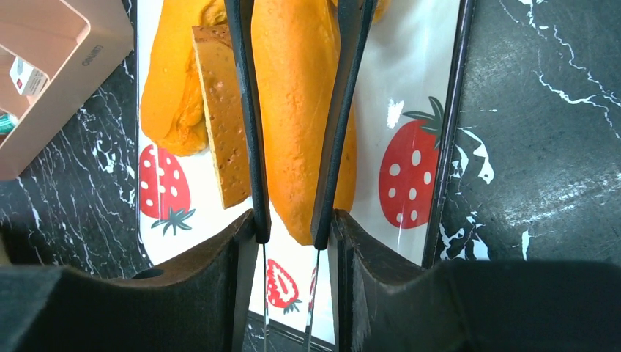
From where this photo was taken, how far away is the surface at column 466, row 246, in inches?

approximately 7.4 in

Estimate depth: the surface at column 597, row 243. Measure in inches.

approximately 6.3 in

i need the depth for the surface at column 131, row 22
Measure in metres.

approximately 0.294 m

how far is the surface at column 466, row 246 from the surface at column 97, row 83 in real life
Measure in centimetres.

approximately 36.8 cm

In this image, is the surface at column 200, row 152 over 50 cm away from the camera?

no

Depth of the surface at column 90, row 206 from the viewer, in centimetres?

approximately 36.4 cm

